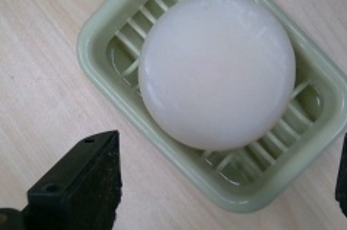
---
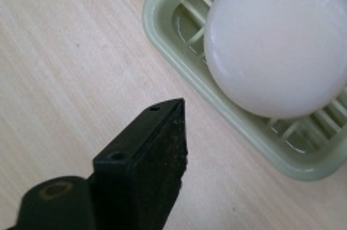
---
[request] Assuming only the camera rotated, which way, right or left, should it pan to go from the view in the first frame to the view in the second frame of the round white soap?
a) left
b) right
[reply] a) left
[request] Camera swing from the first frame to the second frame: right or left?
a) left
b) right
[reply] a) left
